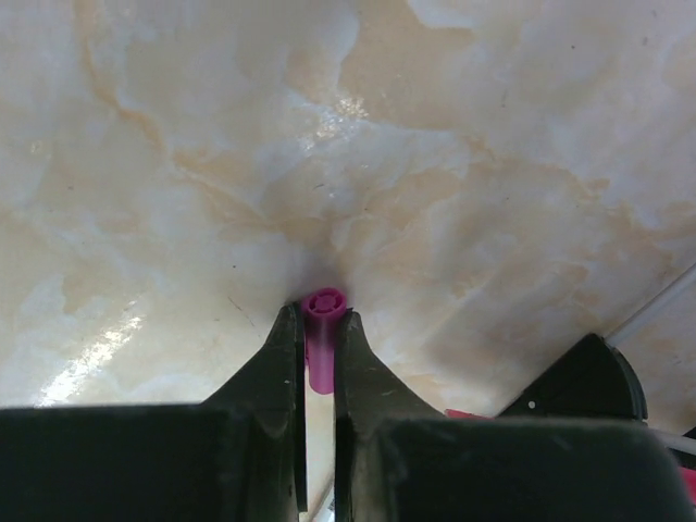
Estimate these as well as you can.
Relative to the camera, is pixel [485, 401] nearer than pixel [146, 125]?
nope
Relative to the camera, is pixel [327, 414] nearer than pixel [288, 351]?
nope
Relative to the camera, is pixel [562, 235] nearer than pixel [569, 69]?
nope
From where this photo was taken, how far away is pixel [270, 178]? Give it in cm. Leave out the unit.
11.9
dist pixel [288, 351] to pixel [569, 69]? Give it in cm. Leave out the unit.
10.0
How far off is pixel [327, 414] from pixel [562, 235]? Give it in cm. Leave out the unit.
10.9
